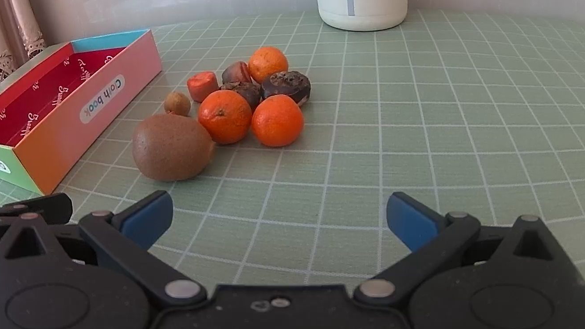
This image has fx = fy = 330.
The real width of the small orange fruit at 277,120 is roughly 3.9 centimeters.
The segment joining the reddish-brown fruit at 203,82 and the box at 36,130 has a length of 17.1 centimeters.
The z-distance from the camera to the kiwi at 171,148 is 22.1 centimeters.
